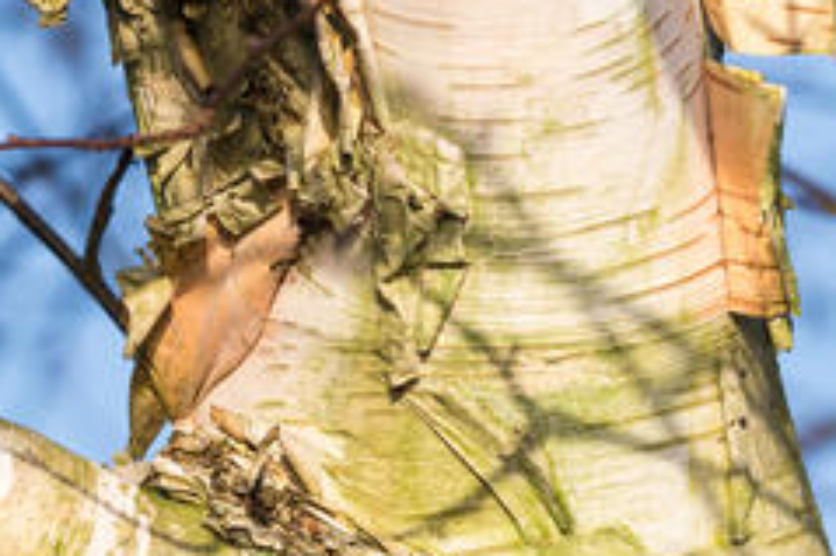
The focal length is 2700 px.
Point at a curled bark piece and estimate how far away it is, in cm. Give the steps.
Location: (750, 190)
Edges: (732, 68), (767, 319)
Span in pixels = √((767 − 732)² + (319 − 68)²) = 253 px
True span ≈ 10.5 cm
Depth = focal length × true span ÷ span in pixels = 2700 × 10.5 ÷ 253 = 112.1 cm
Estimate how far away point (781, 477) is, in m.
1.121
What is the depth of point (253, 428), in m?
1.110
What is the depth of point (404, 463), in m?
1.101
